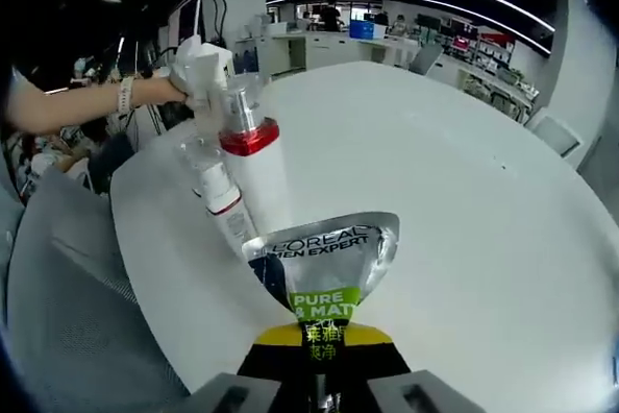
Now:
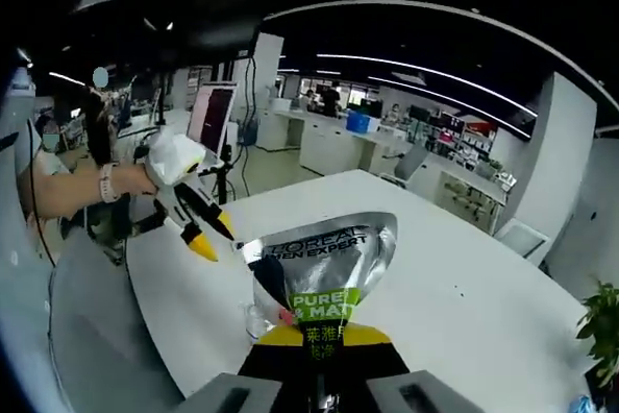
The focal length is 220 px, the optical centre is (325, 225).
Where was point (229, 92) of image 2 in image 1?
[194, 1]
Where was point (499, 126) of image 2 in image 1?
[517, 39]
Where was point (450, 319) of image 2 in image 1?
[496, 193]
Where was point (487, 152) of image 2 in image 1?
[506, 63]
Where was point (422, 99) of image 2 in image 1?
[430, 10]
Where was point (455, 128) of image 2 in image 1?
[470, 36]
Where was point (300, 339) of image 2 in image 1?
on the gripper
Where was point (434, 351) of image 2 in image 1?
[483, 230]
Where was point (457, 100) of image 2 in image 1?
[469, 10]
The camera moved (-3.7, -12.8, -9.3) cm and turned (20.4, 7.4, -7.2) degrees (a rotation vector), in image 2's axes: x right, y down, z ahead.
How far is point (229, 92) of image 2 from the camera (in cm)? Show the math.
In image 1: (194, 1)
Lens distortion: too large to triangulate
Depth ≈ 48.7 cm
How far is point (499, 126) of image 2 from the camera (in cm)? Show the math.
In image 1: (517, 39)
Lens distortion: too large to triangulate
Depth ≈ 378.3 cm
